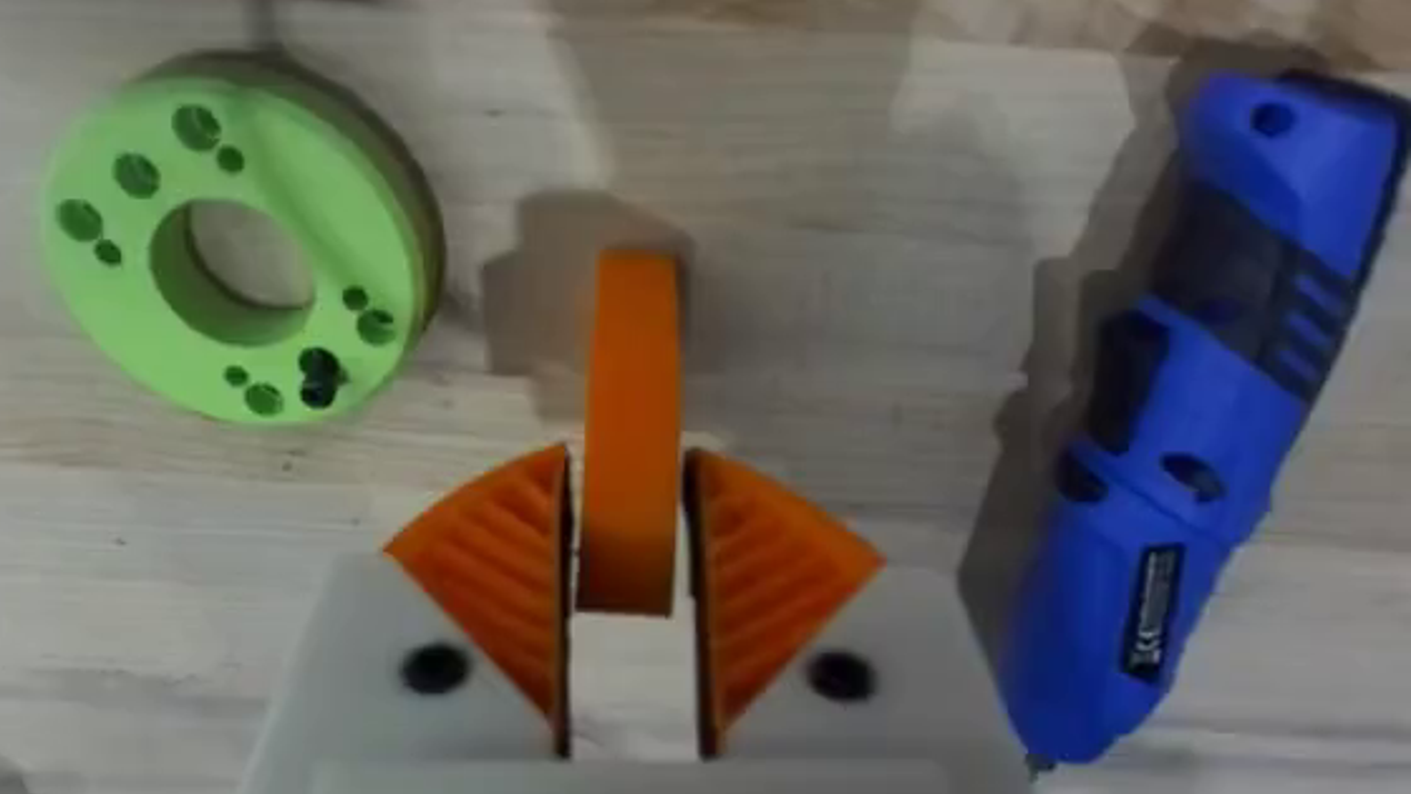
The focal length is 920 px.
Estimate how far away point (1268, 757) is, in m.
0.340
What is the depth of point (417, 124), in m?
0.216
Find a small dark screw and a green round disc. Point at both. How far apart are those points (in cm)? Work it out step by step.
Small dark screw: at (439, 664), depth ≈ 11.9 cm
Green round disc: at (248, 137), depth ≈ 19.9 cm
Difference across the image ≈ 10.9 cm
Depth difference = 19.9 − 11.9 = 8.0 cm
Distance = √(difference across the image² + depth difference²) = √(10.9² + 8.0²) = 13.5 cm
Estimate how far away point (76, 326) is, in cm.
24.9
